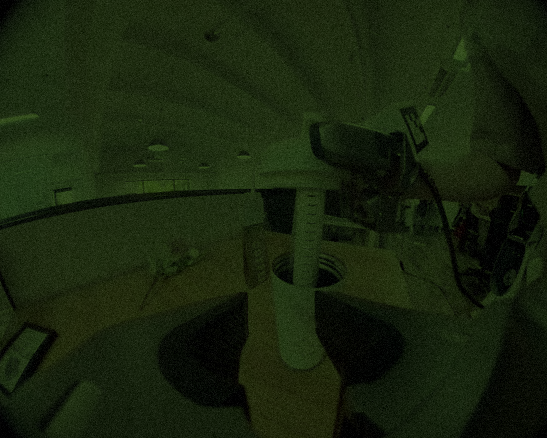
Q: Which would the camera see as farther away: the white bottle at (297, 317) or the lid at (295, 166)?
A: the white bottle
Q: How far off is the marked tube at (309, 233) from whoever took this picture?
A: 132 mm
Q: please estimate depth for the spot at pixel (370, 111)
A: 3485 mm
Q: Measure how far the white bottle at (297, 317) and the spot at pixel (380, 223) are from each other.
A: 136 mm
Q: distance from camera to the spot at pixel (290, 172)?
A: 116 mm
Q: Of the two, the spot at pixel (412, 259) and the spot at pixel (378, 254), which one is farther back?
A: the spot at pixel (412, 259)
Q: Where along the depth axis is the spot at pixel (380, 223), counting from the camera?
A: 144 mm
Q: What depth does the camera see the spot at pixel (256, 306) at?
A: 322 mm
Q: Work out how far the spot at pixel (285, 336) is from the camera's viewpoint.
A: 159 mm
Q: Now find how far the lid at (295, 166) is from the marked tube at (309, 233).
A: 59 mm
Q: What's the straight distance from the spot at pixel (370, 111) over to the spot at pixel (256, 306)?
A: 5545 mm
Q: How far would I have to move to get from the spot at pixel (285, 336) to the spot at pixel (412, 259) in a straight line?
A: 2941 mm
